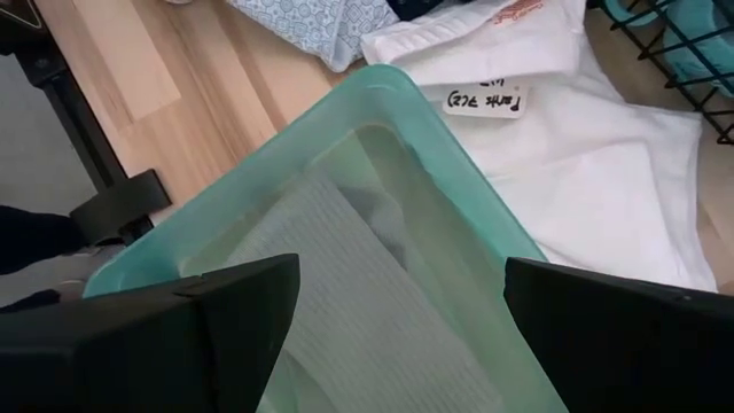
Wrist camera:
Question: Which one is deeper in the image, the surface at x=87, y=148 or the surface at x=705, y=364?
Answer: The surface at x=87, y=148.

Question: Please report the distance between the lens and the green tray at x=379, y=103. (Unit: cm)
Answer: 22.3 cm.

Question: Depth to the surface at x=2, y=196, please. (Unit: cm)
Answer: 106.9 cm.

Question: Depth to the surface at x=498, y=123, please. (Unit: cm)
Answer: 22.7 cm.

